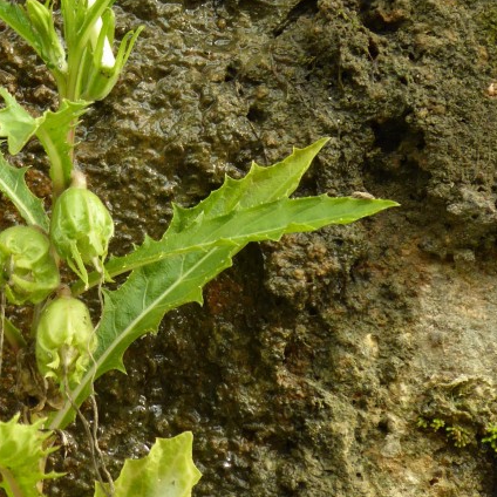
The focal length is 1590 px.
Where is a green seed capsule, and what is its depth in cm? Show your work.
Position in the image: (81, 230)
Edge pixels: (74, 183), (86, 284)
Size in pixels = sqrt((86 - 74)**2 + (284 - 183)**2) = 102 px
Real size ~ 2.2 cm
Distance from the camera = focal length * real size / size in pixels = 1590 * 2.2 / 102 = 34.3 cm
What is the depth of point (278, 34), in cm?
43.5
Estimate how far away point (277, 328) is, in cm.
40.4
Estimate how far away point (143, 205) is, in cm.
41.3
